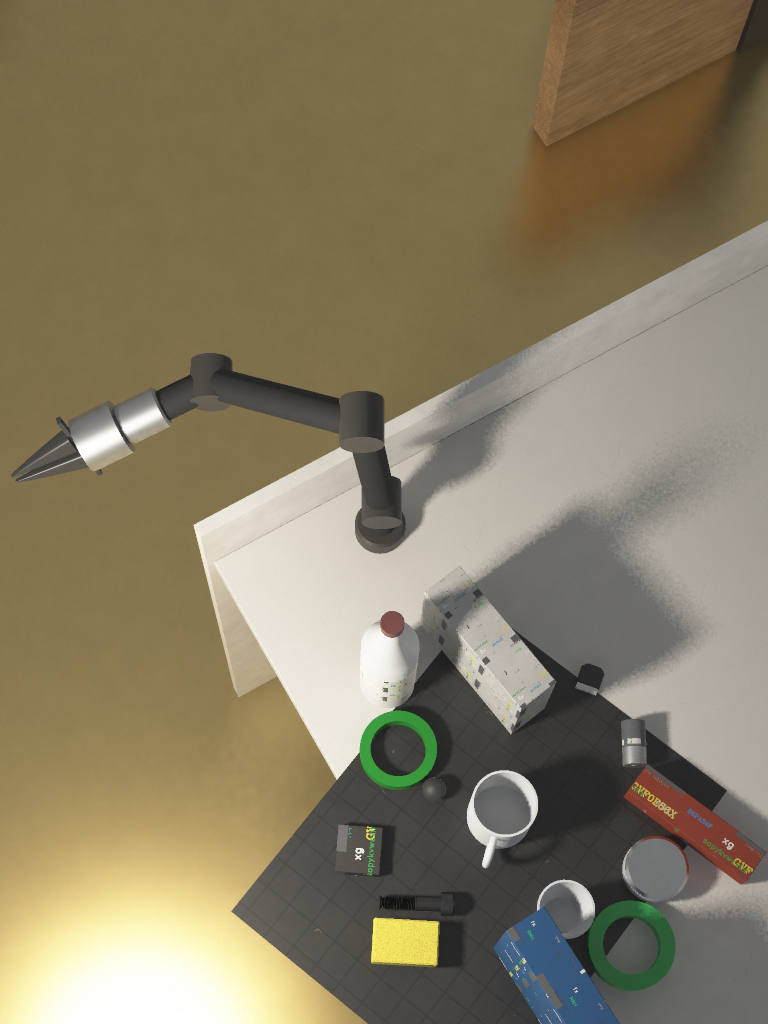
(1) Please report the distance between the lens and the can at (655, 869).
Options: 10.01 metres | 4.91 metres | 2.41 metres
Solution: 2.41 metres
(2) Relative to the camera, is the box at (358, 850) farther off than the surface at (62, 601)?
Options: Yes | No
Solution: No
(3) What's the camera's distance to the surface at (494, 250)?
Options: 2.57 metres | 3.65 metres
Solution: 3.65 metres
